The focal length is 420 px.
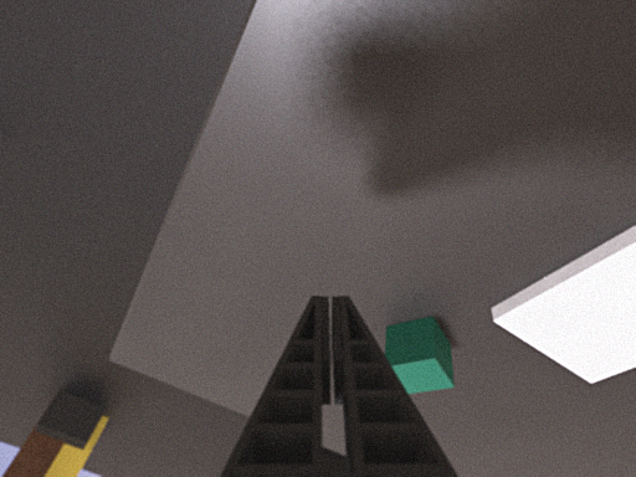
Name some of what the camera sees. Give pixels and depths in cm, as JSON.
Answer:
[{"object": "tile", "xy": [581, 311], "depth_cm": 22.7}, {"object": "cube", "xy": [420, 355], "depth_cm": 24.5}]

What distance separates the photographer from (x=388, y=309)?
26.5cm

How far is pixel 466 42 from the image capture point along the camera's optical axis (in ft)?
0.518

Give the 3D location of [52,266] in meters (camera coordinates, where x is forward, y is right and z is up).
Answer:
(1.847, -1.164, -0.123)

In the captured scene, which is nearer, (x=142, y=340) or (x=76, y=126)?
(x=142, y=340)

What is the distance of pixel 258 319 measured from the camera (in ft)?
0.964

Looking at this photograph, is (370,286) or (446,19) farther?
(370,286)

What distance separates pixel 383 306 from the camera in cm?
26.4

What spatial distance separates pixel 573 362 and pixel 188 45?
3.775 feet

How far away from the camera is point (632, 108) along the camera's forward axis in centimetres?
16.4

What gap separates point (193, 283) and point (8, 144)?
1.548m

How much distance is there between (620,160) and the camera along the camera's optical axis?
178mm

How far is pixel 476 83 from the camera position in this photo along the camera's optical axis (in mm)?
167

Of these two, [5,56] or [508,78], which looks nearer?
[508,78]

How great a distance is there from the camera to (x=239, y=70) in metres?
0.179

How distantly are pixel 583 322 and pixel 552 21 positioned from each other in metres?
0.161

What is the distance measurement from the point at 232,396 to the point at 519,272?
268 millimetres

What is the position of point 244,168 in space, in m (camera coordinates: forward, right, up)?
(0.211, -0.037, 0.035)
